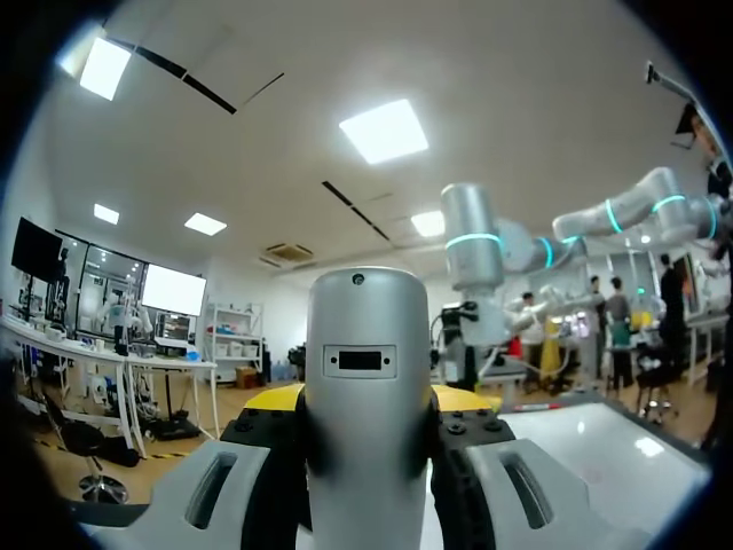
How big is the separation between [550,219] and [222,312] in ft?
19.646

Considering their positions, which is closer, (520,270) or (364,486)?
(364,486)

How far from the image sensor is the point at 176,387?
2646 millimetres

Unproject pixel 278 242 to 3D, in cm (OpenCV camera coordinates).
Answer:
(-158.9, -70.3, 388.5)

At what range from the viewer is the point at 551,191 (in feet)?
7.533

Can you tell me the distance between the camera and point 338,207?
3005mm

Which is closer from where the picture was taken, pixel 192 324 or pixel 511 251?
pixel 511 251

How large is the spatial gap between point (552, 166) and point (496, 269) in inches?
105.10

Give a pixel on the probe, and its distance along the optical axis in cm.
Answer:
[368,368], 7.7 cm

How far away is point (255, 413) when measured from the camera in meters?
0.073

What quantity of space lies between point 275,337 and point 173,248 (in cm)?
298.2

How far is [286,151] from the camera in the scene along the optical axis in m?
1.972

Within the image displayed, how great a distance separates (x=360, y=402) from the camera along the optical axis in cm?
7.3

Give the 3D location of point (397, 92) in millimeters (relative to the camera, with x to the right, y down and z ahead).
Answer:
(193, -1439, 1401)

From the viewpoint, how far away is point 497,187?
245.0 cm

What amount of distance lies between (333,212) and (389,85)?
1953 mm

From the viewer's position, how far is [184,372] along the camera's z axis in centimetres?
158.3

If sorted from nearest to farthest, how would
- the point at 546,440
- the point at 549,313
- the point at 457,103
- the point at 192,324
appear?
the point at 546,440
the point at 549,313
the point at 457,103
the point at 192,324
